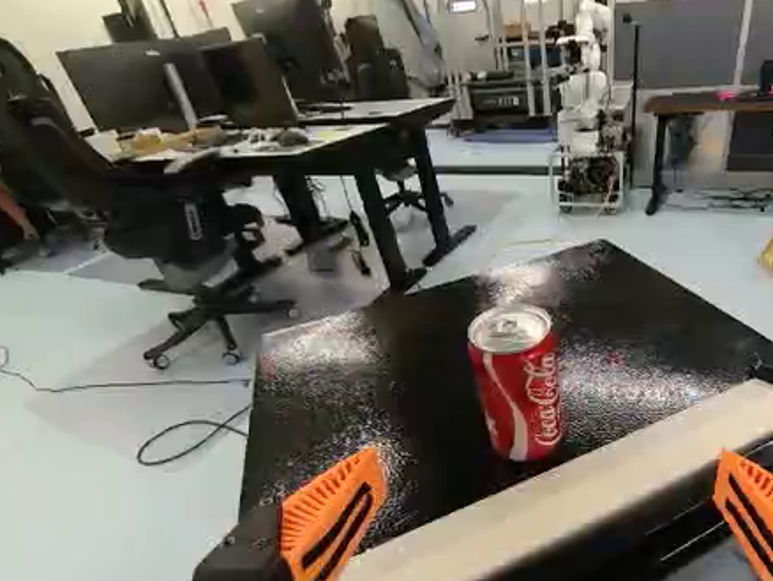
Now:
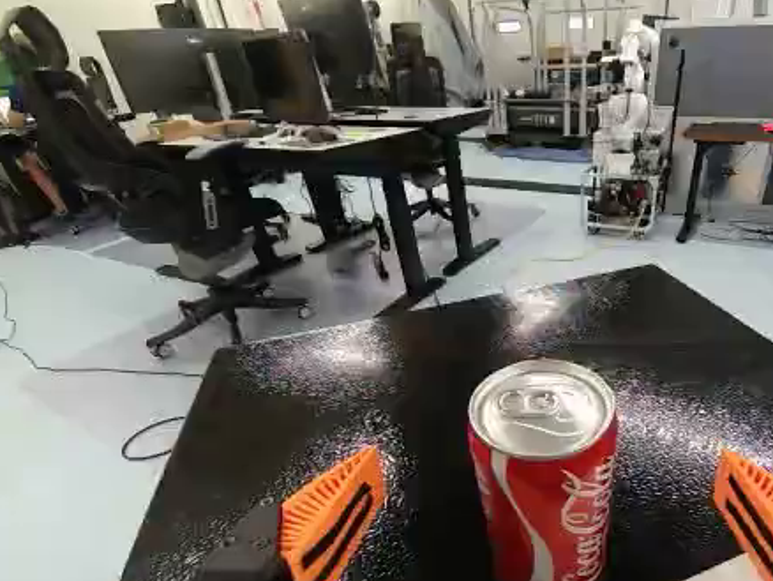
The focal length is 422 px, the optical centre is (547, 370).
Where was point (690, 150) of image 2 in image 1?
[652, 123]
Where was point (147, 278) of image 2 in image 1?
[131, 294]
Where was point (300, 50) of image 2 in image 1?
[261, 56]
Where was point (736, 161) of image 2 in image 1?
[697, 131]
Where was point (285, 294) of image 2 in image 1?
[270, 297]
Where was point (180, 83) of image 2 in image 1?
[143, 97]
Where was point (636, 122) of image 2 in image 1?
[597, 100]
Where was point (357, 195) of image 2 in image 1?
[330, 193]
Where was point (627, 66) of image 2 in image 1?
[583, 45]
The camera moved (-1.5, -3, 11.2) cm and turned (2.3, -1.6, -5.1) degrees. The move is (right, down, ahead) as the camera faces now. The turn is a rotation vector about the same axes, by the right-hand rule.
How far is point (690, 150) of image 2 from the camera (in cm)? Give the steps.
Same point in image 1: (652, 123)
Lens distortion: small
Corrected for the turn = (652, 123) rotated by (-2.3, 1.6, 5.1) degrees = (683, 154)
Shift in x = 683 - 690 = -7 px, too small to triangulate
Depth by eye: about 289.9 cm
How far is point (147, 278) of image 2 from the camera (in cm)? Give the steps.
Same point in image 1: (131, 294)
Lens distortion: too large to triangulate
Depth by eye: about 247.2 cm
